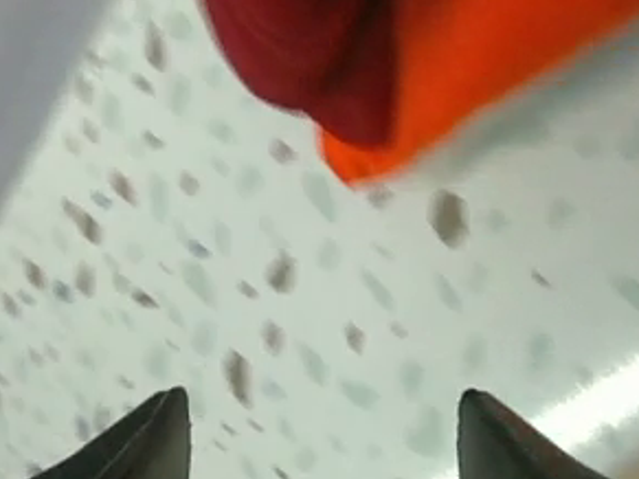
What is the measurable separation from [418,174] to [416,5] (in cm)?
8.3

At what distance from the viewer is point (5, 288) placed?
55.1cm

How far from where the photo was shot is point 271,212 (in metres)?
0.378

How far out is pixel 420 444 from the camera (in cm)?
32.7

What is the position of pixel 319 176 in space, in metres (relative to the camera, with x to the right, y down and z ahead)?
(0.000, -0.025, 0.356)

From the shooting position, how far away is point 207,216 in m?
0.407

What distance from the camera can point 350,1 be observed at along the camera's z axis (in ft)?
0.784

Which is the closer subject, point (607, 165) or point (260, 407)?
point (607, 165)

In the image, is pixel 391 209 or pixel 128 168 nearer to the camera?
pixel 391 209

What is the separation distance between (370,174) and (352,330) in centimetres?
7.7

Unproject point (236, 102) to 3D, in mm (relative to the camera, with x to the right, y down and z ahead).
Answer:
(-37, -60, 389)

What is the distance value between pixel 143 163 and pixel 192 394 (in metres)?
0.118

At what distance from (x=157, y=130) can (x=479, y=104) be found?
21.5 cm

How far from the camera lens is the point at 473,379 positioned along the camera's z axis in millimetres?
309

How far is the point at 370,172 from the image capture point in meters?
0.298

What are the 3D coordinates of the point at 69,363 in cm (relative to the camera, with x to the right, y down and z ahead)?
(-14.7, 7.3, 50.4)

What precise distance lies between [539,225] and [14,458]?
1.357 ft

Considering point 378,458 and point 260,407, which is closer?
point 378,458

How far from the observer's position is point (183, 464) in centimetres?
13.5

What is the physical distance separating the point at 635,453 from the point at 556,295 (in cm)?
5.6

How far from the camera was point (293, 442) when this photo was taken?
0.375 meters

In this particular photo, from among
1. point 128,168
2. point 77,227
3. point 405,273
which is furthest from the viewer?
point 77,227

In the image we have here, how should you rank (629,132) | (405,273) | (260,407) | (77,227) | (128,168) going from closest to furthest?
(629,132)
(405,273)
(260,407)
(128,168)
(77,227)
